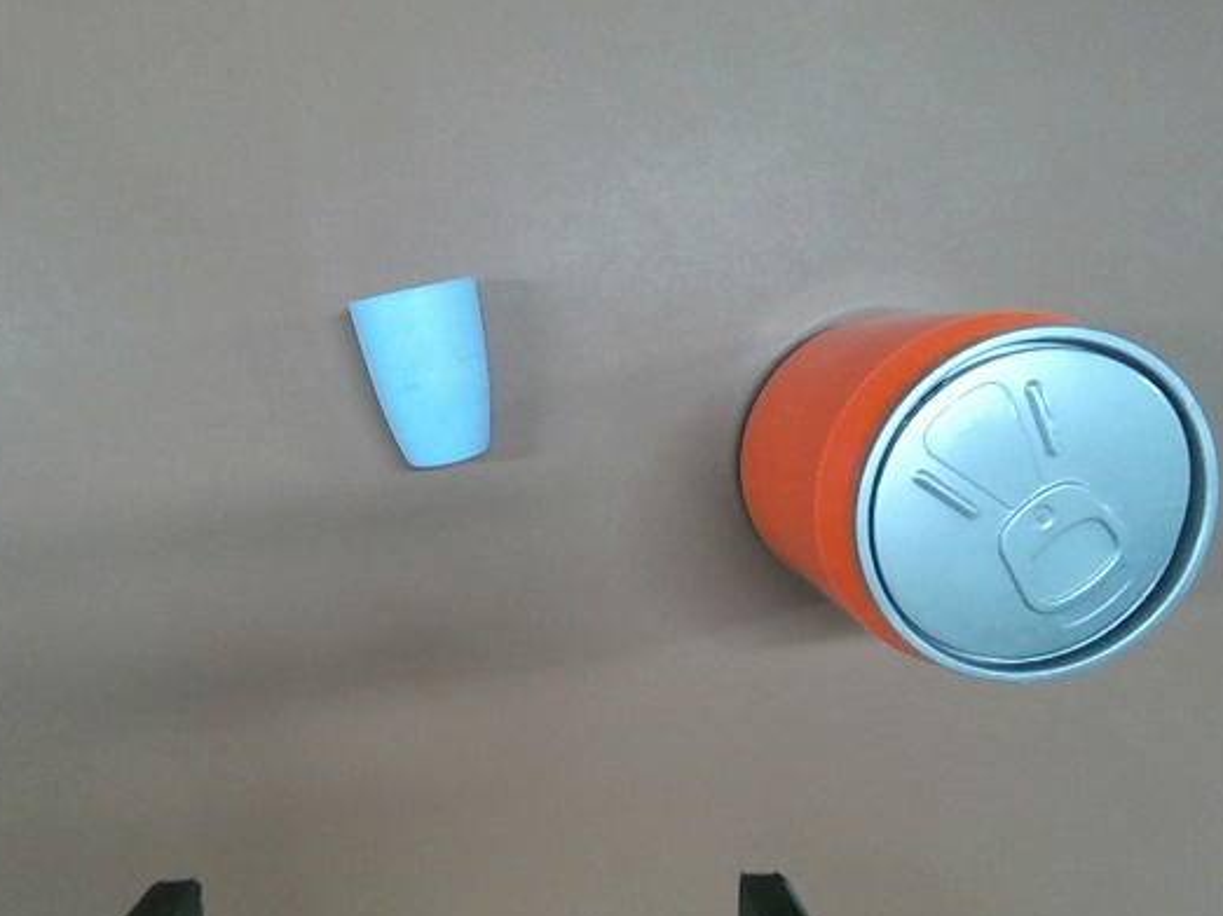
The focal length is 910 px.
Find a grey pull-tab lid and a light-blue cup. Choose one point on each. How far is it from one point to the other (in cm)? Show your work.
Grey pull-tab lid: at (1039, 486), depth ≈ 40.8 cm
Light-blue cup: at (420, 333), depth ≈ 52.8 cm
Gap in the image plane ≈ 31.1 cm
Depth gap = 52.8 - 40.8 = 12.0 cm
Straight-line distance = √(gap in the image plane² + depth gap²) = √(31.1² + 12.0²) = 33.3 cm
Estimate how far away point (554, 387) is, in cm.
60.3
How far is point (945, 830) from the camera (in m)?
0.678
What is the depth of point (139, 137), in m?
0.565
